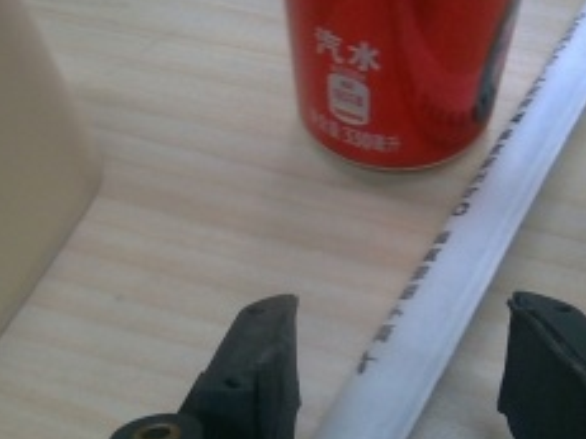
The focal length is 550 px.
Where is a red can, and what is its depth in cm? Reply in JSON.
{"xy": [399, 52], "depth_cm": 12.0}
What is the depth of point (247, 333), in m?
0.08
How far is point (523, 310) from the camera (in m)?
0.09
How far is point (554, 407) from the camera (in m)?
0.08
